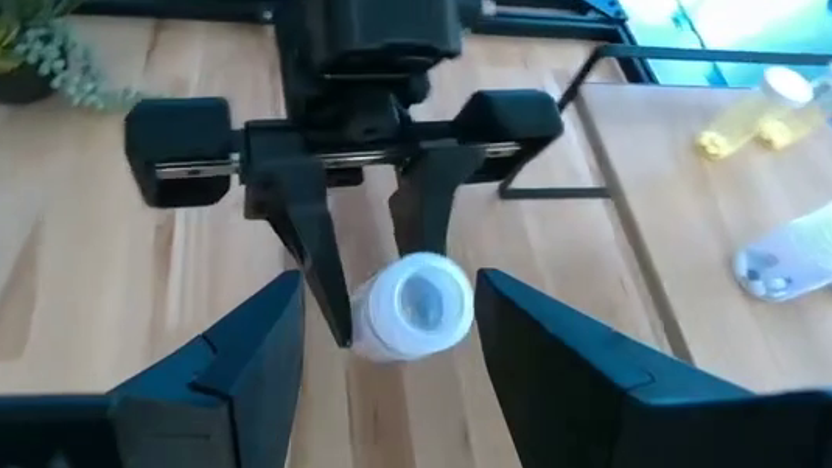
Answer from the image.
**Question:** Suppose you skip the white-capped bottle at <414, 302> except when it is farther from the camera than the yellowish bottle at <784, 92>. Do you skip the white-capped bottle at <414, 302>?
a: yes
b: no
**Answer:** a: yes

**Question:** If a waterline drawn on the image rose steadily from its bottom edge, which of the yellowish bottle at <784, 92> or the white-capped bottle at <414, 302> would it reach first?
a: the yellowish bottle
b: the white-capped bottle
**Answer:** b: the white-capped bottle

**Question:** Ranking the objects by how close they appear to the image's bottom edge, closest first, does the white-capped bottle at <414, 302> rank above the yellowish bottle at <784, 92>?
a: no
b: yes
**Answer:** b: yes

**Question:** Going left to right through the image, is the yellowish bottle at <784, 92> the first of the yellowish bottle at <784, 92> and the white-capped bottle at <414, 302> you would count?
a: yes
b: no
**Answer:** b: no

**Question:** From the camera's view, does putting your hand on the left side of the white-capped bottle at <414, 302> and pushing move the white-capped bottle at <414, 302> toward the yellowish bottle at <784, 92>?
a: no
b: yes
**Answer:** b: yes

